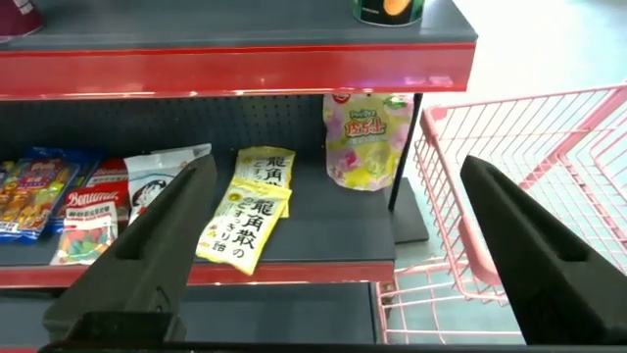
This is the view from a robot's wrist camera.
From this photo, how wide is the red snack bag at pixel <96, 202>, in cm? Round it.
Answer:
About 11cm, judging by the image.
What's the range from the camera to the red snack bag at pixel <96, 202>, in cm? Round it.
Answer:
The red snack bag at pixel <96, 202> sits about 63cm away.
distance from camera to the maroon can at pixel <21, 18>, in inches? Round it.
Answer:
Maybe 11in.
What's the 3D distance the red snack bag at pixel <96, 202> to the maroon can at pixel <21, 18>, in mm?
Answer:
It comes to 428mm.
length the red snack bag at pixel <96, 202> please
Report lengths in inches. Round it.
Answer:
That's around 6in.
